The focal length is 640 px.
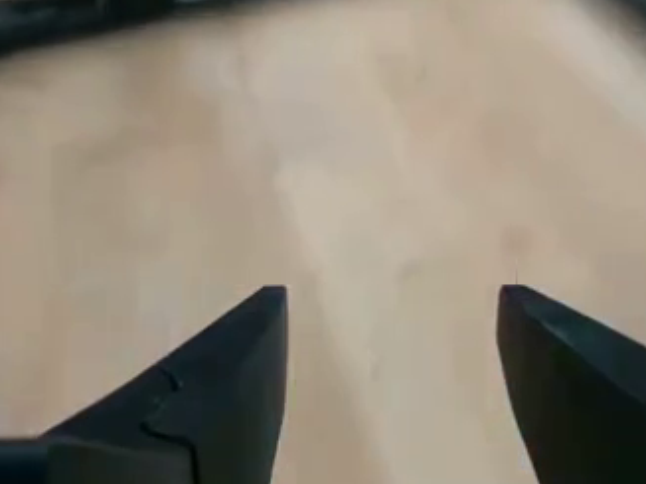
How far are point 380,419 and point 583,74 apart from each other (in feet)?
0.951

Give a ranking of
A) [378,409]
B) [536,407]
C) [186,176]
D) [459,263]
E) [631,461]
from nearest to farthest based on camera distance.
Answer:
[631,461] → [536,407] → [378,409] → [459,263] → [186,176]

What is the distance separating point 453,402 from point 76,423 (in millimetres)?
253

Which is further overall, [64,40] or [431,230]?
[64,40]

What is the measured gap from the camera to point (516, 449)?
0.279 m

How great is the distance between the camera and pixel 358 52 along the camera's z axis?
472mm

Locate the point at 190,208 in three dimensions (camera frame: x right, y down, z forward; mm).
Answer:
(-79, -21, 384)

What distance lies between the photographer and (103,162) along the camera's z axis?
0.416m

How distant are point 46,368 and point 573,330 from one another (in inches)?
11.62

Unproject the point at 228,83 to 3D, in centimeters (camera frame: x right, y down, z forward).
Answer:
(-6.9, -11.6, 46.1)

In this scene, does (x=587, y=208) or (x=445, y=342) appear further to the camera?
(x=587, y=208)

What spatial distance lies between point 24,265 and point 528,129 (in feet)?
1.039

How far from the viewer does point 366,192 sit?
0.381m

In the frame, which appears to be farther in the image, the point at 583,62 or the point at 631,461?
the point at 583,62

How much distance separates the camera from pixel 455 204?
37.0 cm

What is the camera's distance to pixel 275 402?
9.5 cm

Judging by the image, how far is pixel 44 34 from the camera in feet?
1.666

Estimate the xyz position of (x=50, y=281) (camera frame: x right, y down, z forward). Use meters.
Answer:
(-0.151, 0.021, 0.357)

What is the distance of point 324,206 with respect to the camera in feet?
1.236

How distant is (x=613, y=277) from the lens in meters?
0.330

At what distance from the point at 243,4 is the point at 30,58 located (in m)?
0.177

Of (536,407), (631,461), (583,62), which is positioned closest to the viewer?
(631,461)

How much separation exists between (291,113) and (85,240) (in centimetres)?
15.6
